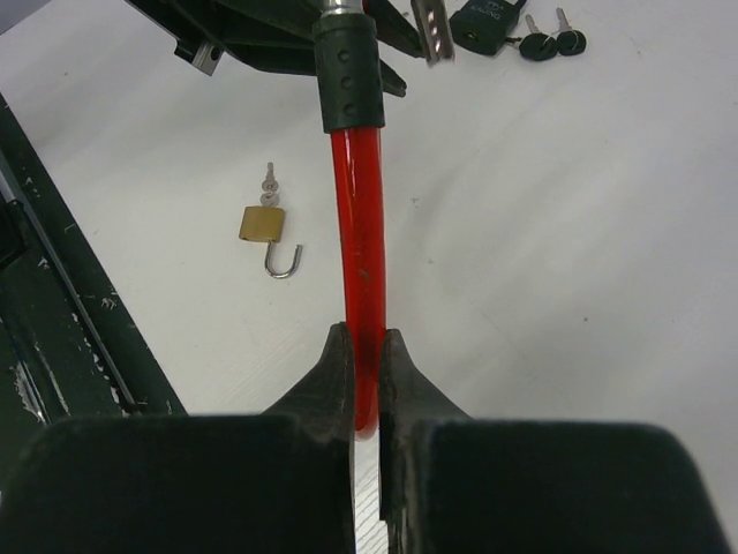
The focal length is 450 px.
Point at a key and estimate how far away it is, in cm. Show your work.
Location: (539, 46)
Edge pixels: (522, 55), (542, 34)
Size in the image = √((542 − 522)² + (55 − 34)²) = 29 px
Actual size ≈ 2.6 cm
Depth = focal length × actual size / size in the image = 450 × 2.6 / 29 = 40.3 cm
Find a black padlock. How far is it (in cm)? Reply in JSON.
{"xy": [482, 23], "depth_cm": 42.4}
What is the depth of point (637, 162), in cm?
38.0
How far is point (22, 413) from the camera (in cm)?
39.1
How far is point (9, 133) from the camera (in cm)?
52.1
